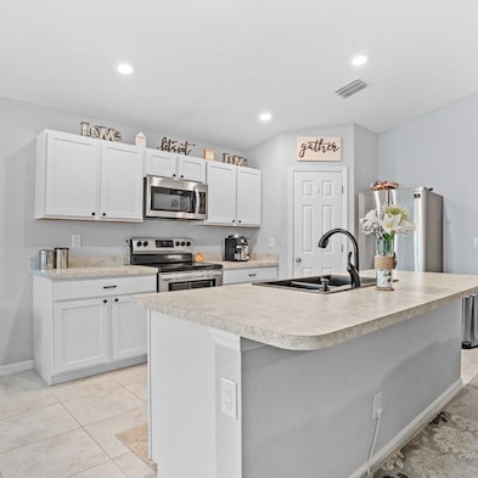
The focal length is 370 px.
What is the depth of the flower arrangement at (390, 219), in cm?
206.1
